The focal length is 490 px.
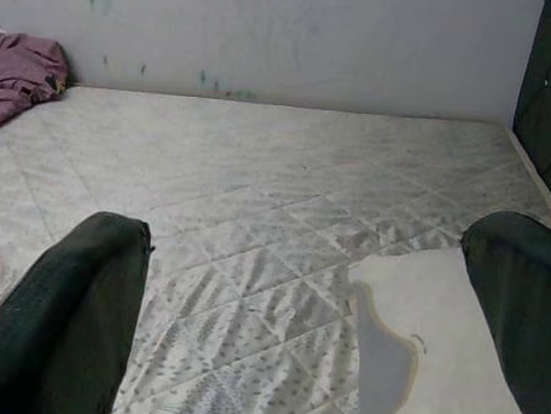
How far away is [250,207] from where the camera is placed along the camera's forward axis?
2.876ft

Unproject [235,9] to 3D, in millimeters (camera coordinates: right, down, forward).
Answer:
(-106, -517, 1279)

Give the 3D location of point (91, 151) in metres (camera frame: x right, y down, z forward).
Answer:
(-0.402, -0.120, 1.069)

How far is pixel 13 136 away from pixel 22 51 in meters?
0.386

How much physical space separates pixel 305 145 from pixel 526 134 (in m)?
0.499

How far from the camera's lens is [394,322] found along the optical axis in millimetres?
482

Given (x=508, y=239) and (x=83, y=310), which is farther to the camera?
(x=508, y=239)

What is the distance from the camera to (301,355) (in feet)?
1.932

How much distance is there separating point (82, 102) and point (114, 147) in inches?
13.38

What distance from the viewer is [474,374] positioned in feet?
1.257

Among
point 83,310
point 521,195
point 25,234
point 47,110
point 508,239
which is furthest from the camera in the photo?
point 47,110

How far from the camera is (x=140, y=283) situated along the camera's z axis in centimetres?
9.9

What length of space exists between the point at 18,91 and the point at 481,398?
131.5 cm

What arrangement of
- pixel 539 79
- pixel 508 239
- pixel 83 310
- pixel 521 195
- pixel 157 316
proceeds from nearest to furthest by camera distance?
pixel 83 310 < pixel 508 239 < pixel 157 316 < pixel 521 195 < pixel 539 79

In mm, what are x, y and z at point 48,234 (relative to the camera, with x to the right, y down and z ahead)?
(-368, 44, 796)

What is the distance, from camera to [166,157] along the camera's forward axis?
1.050 m

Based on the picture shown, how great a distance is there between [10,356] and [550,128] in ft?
3.583

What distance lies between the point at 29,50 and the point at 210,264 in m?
1.038

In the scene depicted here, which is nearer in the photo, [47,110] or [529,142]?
[529,142]

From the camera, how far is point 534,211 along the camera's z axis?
0.880 meters

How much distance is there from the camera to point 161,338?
60.4cm

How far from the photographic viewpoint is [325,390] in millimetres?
548

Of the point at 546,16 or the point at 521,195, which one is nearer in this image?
the point at 521,195
